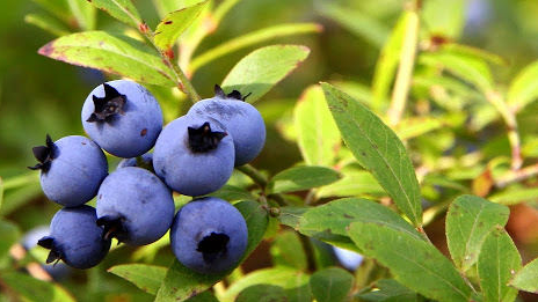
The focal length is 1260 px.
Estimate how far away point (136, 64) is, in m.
0.140
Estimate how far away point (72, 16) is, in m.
0.172
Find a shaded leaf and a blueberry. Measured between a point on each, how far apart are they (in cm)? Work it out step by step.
Shaded leaf: at (377, 151), depth ≈ 13.9 cm
Blueberry: at (122, 118), depth ≈ 13.1 cm
Offset across the image ≈ 2.7 cm
Depth offset = 13.9 − 13.1 = 0.8 cm
Total distance = √(offset across the image² + depth offset²) = √(2.7² + 0.8²) = 2.8 cm
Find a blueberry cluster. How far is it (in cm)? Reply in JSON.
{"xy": [150, 177], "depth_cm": 12.9}
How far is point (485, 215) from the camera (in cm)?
14.1
